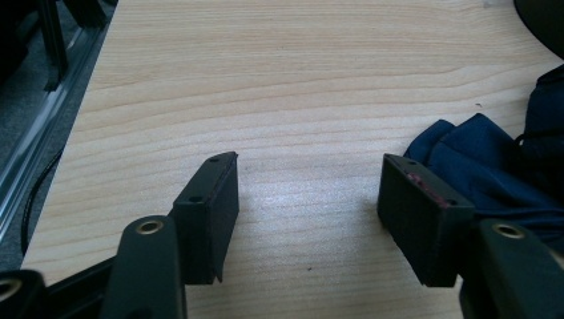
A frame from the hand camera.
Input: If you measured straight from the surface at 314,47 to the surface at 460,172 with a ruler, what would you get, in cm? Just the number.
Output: 9.6
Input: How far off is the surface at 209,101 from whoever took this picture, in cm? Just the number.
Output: 13.5
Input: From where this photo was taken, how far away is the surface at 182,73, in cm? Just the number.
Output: 14.4
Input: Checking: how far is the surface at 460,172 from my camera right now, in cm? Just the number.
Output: 10.0
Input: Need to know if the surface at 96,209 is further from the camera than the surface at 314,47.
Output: Nope
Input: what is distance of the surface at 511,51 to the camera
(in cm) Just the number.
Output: 15.5
